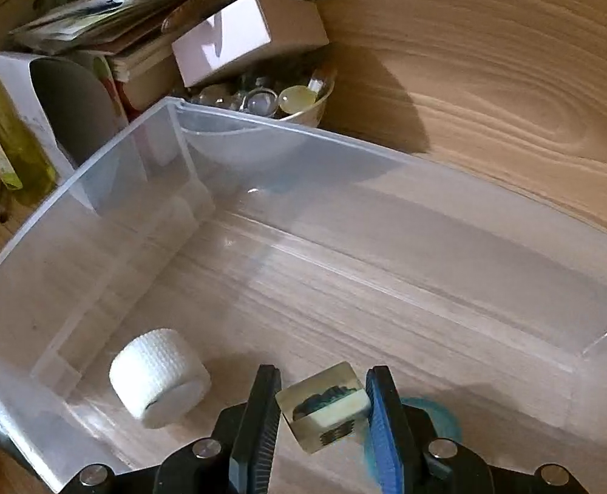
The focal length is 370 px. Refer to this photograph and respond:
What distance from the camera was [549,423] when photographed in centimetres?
13.4

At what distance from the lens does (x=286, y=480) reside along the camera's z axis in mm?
135

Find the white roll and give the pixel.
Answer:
(160, 375)

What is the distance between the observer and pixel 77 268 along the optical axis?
0.536ft

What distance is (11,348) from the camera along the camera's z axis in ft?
0.435

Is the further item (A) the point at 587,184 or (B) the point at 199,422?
(A) the point at 587,184

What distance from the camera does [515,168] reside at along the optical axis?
0.743 feet

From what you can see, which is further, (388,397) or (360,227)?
(360,227)

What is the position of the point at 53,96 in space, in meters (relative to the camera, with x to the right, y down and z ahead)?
(-0.151, -0.095, 0.178)

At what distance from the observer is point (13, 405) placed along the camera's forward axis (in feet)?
0.321

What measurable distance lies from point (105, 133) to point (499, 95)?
0.863ft

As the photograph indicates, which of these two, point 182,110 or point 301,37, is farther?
point 301,37

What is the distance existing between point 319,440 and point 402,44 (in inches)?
8.96

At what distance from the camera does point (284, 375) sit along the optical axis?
6.53 inches

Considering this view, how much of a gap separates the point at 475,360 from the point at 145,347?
0.147 m

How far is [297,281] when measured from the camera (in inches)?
7.80

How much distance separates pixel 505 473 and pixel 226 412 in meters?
0.074

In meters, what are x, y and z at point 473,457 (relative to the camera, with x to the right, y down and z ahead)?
(0.038, 0.047, 0.069)
